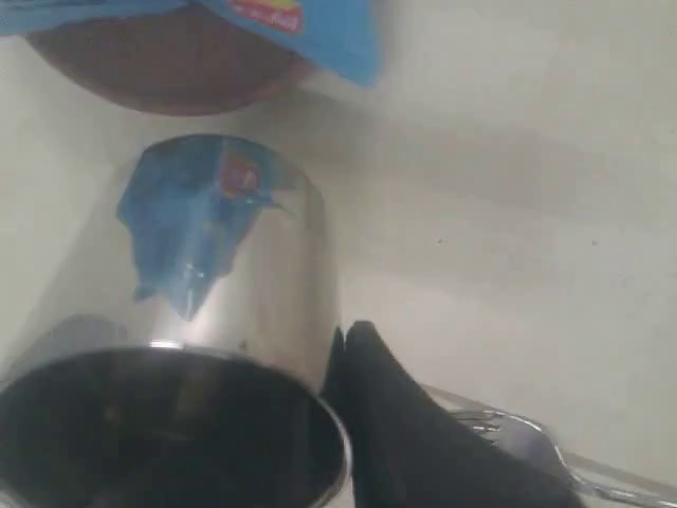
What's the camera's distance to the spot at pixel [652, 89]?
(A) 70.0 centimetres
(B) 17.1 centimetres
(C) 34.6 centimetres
(B)
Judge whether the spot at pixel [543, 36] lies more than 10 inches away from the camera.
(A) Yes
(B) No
(B)
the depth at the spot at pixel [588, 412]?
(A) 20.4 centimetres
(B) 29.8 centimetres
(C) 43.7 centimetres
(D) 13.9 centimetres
(A)
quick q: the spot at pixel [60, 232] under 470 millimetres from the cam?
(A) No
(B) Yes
(B)
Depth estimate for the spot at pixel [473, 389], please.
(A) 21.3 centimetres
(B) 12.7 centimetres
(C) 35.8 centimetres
(A)
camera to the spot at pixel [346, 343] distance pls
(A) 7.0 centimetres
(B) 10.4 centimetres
(B)
